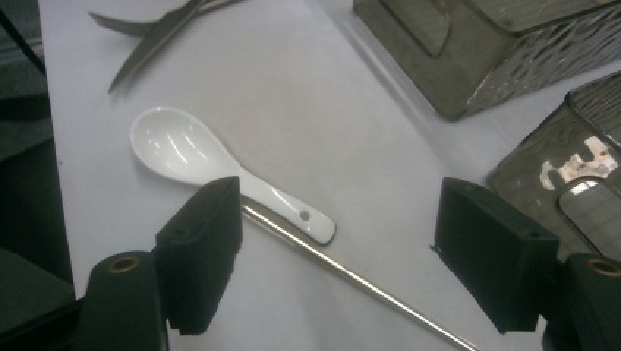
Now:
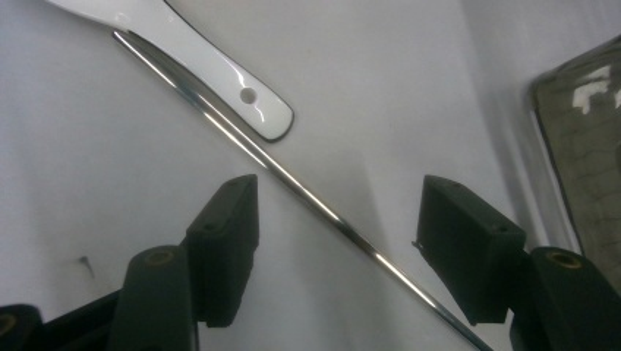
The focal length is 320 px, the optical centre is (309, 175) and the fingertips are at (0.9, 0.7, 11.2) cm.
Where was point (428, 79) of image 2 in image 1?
[418, 187]
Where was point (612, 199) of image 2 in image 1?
[574, 246]
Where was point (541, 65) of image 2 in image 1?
[487, 166]
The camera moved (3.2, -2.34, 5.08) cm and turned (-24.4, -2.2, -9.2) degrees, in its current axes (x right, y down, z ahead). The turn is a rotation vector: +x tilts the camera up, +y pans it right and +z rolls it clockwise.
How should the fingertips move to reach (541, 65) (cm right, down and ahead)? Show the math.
Same point in image 1: (487, 166)
Lens distortion: small, but the shift is too small to rely on once the turn is undone
Depth by eye ≈ 14.6 cm
Right of the camera = (x − centre x) × depth ÷ focal length = (541 − 309) × 14.6 ÷ 320 = 10.6 cm
Down from the camera = (y − centre y) × depth ÷ focal length = (65 − 175) × 14.6 ÷ 320 = -5.0 cm
Offset = (right, down, depth) − fingertips = (10.6, -5.0, 14.6) − (0.9, 0.7, 11.2) = (9.7, -5.7, 3.4) cm
Between the fingers? no
